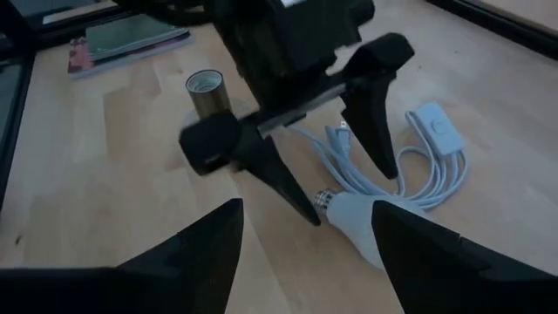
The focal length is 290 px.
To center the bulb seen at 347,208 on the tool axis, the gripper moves 4.6 cm to the right and 7.1 cm down.
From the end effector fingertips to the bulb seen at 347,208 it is 14.7 cm.
